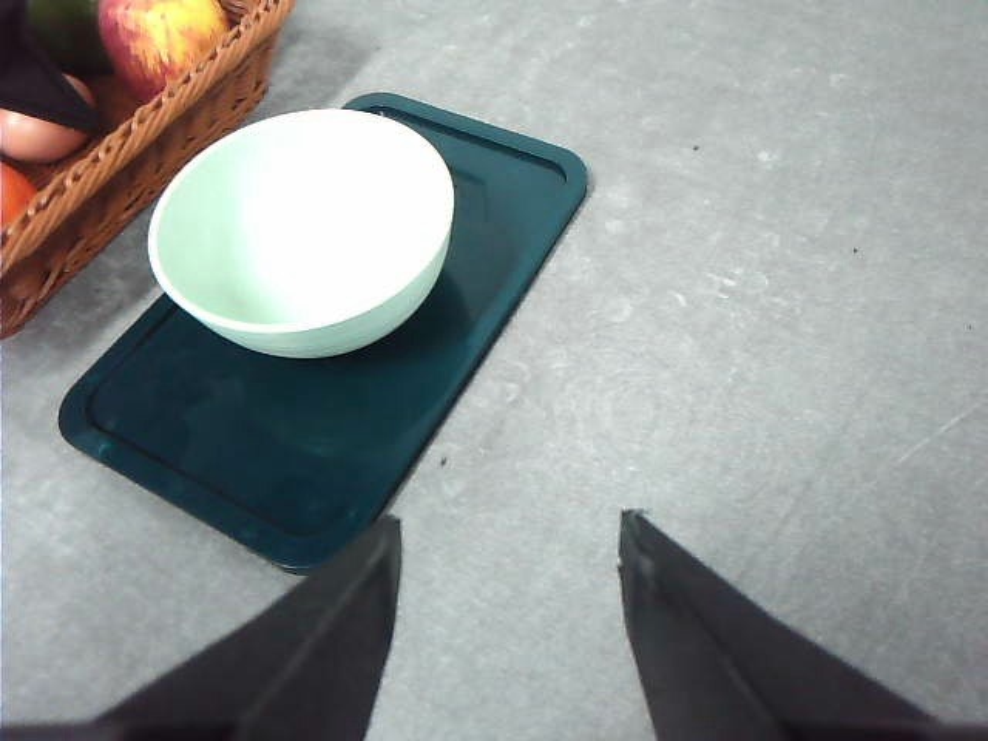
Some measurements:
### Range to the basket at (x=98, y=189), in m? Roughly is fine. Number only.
0.35

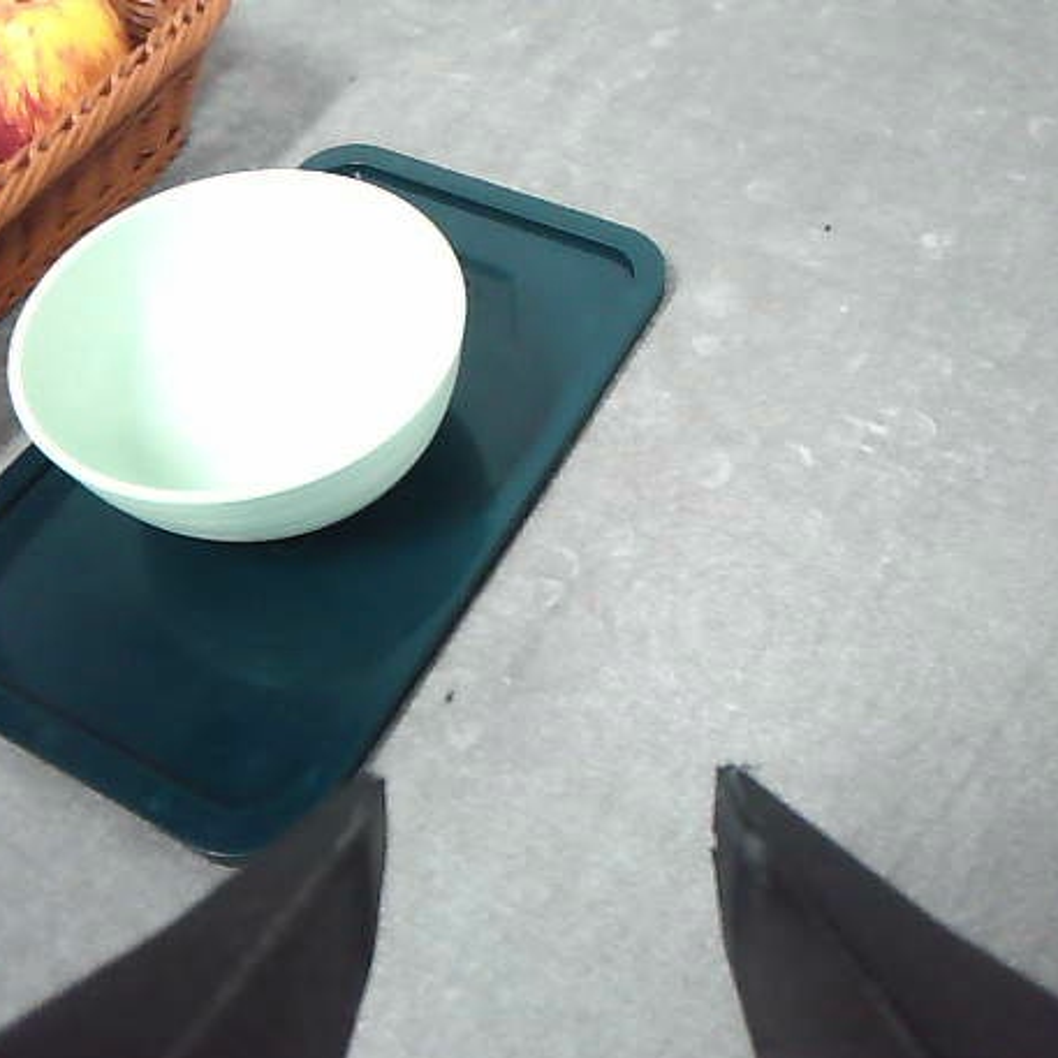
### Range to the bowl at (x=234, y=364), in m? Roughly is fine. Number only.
0.36

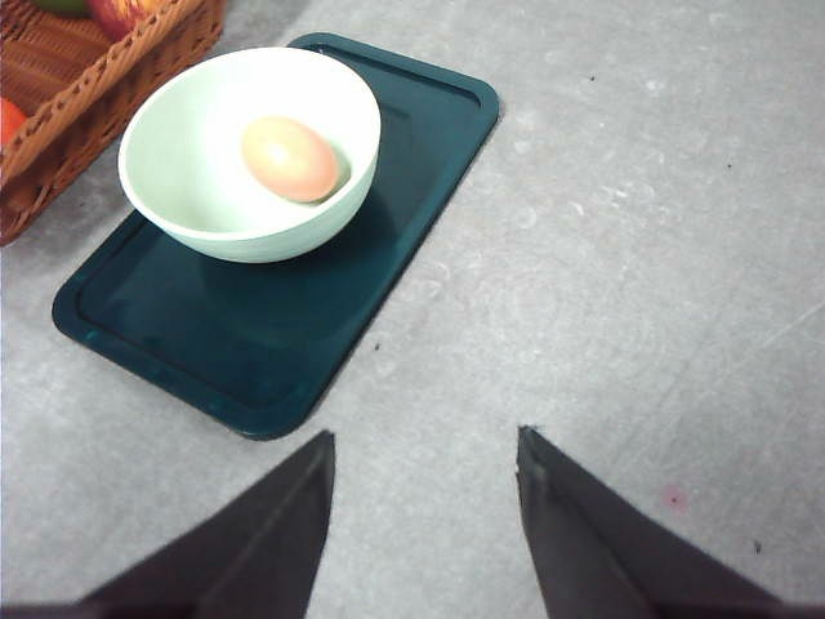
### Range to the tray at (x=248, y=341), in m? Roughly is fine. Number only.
0.31

